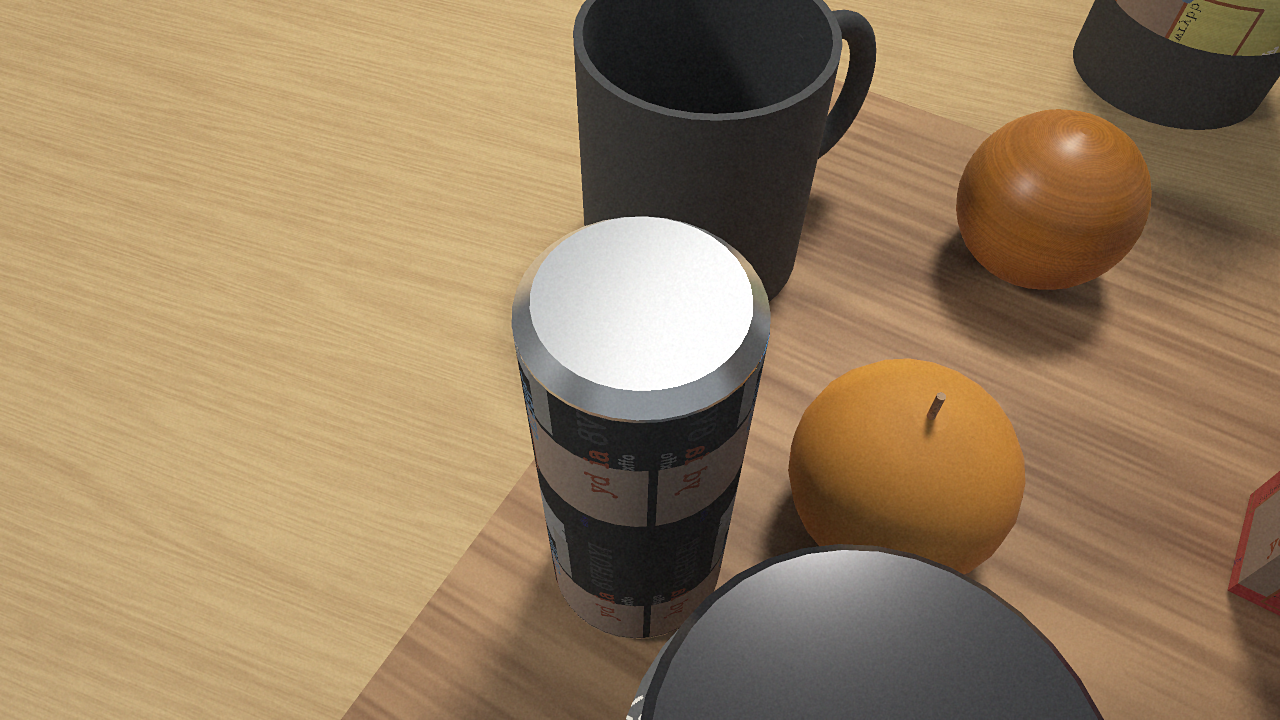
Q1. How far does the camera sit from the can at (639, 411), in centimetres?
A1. about 17.0 cm

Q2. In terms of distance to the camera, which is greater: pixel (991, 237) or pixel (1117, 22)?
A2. pixel (1117, 22)

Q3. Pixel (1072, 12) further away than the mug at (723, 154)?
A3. yes

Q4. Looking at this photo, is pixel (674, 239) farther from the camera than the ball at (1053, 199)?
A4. no

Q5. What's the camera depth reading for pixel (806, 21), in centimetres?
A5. about 30.9 cm

